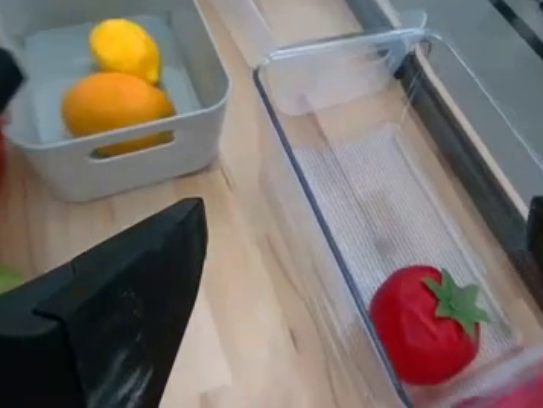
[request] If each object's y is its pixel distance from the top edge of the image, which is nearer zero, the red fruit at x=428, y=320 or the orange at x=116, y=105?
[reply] The orange.
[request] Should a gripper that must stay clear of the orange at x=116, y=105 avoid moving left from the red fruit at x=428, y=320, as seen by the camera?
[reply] Yes.
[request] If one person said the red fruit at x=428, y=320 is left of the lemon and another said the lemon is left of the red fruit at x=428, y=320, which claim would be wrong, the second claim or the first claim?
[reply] The first claim.
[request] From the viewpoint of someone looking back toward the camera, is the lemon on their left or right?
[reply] Right.
